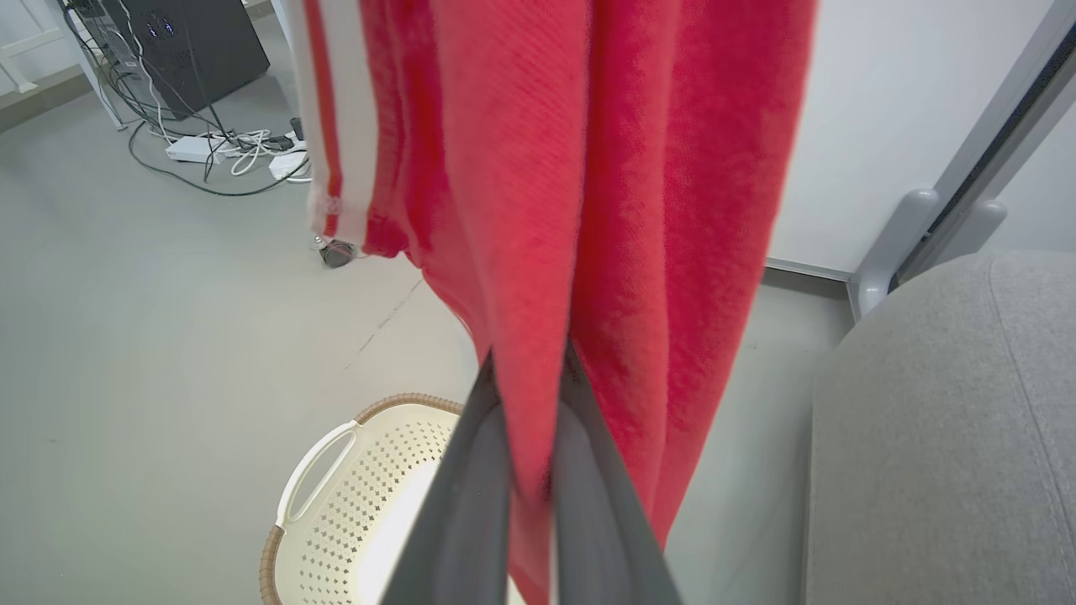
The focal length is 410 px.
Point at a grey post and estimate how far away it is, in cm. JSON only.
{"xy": [899, 235], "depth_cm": 56.8}
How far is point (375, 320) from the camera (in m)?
0.744
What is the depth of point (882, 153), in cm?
50.7
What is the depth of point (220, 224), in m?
0.980
